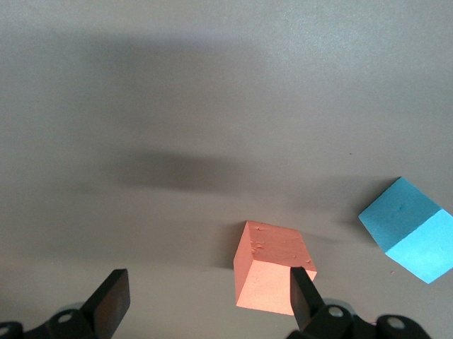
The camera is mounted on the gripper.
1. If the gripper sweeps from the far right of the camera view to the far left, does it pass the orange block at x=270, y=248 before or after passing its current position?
before
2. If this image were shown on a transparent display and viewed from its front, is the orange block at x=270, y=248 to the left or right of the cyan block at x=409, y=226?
left
